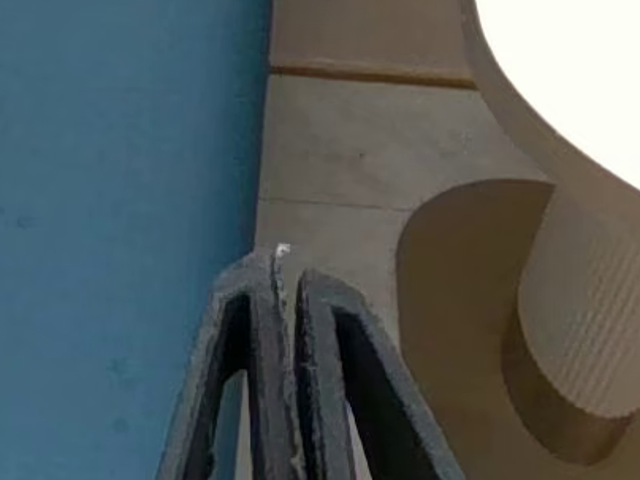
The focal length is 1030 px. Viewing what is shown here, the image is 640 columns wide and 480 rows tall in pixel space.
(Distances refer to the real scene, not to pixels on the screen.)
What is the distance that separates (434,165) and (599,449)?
561mm

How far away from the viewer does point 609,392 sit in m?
1.107

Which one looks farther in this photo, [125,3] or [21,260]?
[125,3]

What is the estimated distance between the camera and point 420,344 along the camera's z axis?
1.280m

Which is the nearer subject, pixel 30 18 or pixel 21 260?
pixel 21 260

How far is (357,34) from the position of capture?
1.698 m

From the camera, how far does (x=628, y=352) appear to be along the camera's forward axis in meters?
1.062

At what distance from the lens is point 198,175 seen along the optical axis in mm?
787

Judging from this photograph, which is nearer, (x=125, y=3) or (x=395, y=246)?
(x=125, y=3)

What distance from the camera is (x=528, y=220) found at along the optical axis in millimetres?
1469

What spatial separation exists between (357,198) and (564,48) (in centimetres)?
108.5

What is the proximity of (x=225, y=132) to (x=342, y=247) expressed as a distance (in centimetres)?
62.3

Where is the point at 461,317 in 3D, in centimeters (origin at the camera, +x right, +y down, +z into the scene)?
(17.2, 9.9, 132.0)

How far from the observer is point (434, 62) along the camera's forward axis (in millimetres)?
1738

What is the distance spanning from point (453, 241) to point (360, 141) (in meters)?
0.271

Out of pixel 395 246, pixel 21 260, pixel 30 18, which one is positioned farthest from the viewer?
pixel 395 246

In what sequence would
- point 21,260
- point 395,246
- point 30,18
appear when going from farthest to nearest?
point 395,246, point 30,18, point 21,260

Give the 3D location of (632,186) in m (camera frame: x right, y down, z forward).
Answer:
(0.107, -0.018, 0.378)

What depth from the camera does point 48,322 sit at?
2.169ft

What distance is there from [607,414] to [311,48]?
2.724 ft

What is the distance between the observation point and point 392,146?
161.7 centimetres

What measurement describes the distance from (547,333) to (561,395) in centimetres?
7.5

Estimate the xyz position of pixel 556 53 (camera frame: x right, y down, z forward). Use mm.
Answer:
(93, -74, 436)
